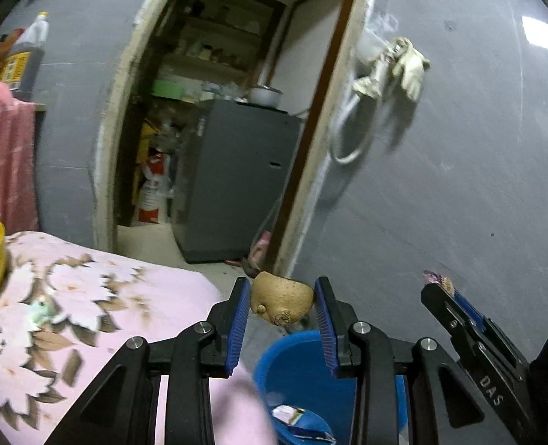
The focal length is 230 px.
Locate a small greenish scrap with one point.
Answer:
(40, 311)

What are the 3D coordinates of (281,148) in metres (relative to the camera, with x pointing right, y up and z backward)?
(0.037, 0.380, -1.148)

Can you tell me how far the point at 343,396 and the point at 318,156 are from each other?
2.526 feet

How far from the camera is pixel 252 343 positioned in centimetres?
82.0

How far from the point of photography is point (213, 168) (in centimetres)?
101.2

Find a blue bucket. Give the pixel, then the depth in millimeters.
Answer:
[297, 381], 427 millimeters

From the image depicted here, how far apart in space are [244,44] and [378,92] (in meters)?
1.572

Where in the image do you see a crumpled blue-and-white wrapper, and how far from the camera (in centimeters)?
[302, 422], 40.2 centimeters

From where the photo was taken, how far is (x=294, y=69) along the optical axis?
1296 millimetres

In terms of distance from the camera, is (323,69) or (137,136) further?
(137,136)

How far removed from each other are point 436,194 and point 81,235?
106.9 centimetres

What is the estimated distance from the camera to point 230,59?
5.087 feet

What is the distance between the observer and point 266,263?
105.6cm

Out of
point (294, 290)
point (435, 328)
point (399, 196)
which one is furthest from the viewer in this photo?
point (399, 196)

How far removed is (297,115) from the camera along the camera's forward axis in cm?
121.1

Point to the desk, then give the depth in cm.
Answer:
[91, 309], 18.2 cm

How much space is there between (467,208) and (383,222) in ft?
0.973

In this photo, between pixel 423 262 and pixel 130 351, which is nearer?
pixel 130 351

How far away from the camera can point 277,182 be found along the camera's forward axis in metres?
1.216

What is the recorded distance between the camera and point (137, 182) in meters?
1.343

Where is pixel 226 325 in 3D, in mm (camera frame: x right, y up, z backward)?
(-19, -40, -83)
